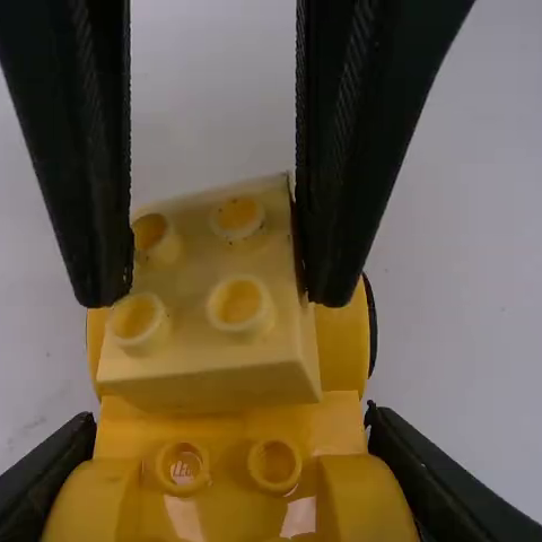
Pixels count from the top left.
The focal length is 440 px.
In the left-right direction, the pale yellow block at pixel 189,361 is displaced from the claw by 0.7 centimeters to the left.
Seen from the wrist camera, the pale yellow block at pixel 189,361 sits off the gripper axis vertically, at 3.1 centimeters up.
